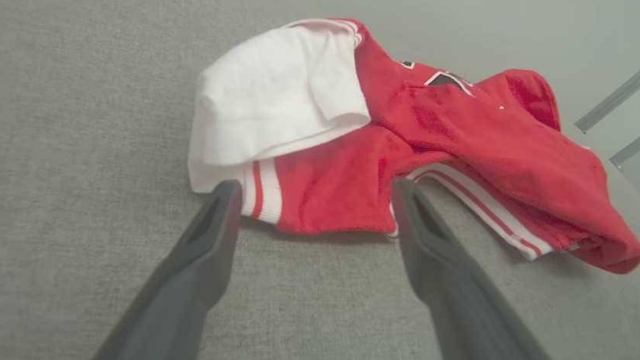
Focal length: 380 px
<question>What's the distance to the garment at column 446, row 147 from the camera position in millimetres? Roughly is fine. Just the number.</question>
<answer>221</answer>
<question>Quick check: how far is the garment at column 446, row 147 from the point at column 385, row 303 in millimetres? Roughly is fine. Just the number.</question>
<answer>97</answer>
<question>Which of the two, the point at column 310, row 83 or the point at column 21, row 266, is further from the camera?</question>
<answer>point at column 310, row 83</answer>
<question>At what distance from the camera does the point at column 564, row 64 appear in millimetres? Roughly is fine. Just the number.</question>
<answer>890</answer>
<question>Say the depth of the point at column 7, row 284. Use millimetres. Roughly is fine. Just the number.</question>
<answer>118</answer>
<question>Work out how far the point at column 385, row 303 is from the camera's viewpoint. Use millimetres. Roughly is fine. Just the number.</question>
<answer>182</answer>
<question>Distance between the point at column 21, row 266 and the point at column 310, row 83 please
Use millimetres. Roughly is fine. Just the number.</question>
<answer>134</answer>
